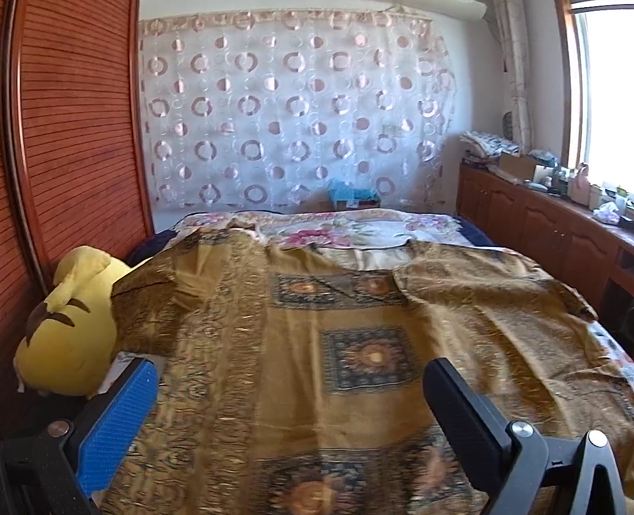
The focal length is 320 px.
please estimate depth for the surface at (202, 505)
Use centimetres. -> Close to 15.2 centimetres.
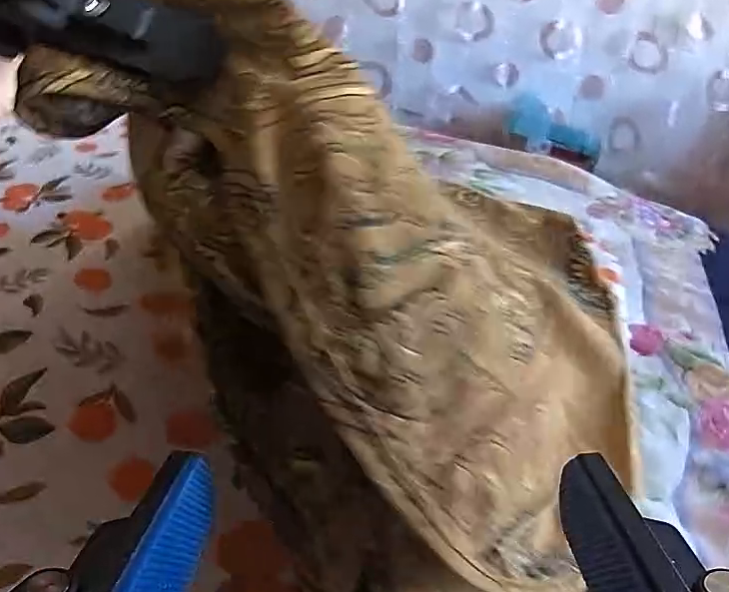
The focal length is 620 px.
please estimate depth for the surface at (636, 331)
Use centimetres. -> Close to 87.3 centimetres.
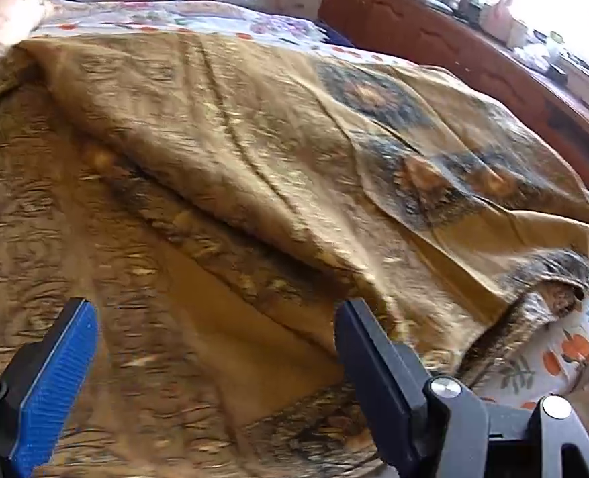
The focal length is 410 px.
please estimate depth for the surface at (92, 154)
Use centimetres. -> Close to 22.2 centimetres.
